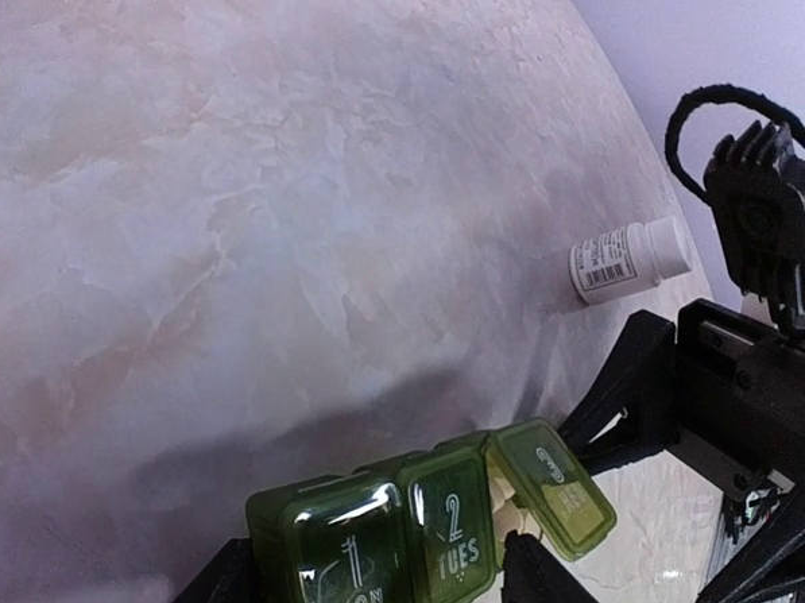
To shove the lid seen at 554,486 toward the middle of the image, which side of it do you press on, left or right? right
Suppose the lens is sharp at the distance of the lid. Is the white bottle seen at 630,259 blurry from being behind the focus or in front of the focus? behind the focus
Cropping away the half of the image without the lid, which half would be kept, left or right? right
